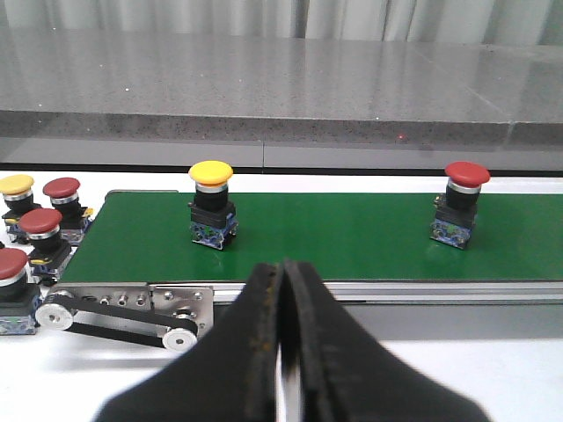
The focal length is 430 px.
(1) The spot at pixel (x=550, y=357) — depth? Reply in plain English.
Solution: I'd estimate 39.2 cm.
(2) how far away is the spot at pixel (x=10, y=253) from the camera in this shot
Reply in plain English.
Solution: I'd estimate 37.6 cm.
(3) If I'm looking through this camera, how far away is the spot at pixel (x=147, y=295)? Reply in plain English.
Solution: Roughly 35.6 cm.
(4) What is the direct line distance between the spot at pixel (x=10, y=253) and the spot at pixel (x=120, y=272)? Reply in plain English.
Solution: Somewhere around 10.0 cm.
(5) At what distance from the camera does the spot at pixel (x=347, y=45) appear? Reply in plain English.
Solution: The depth is 112.7 cm.
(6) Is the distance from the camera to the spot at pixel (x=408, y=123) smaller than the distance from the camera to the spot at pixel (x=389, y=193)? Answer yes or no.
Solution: No.
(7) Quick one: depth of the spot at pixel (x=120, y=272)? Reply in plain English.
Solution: The camera is 36.5 cm from the spot at pixel (x=120, y=272).
